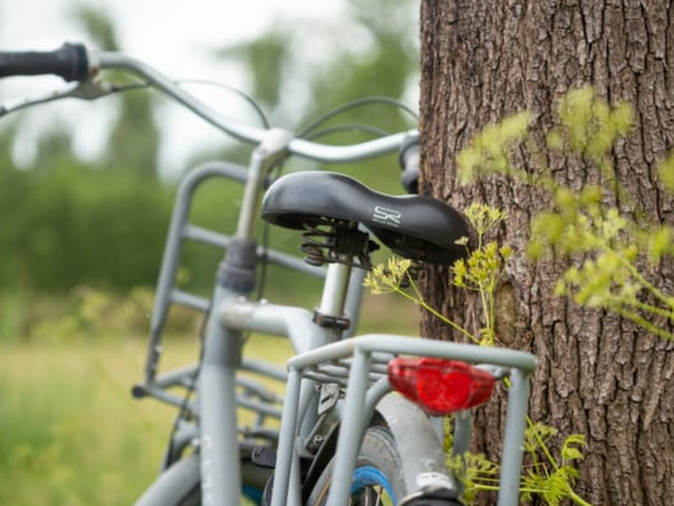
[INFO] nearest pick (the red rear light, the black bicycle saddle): The red rear light
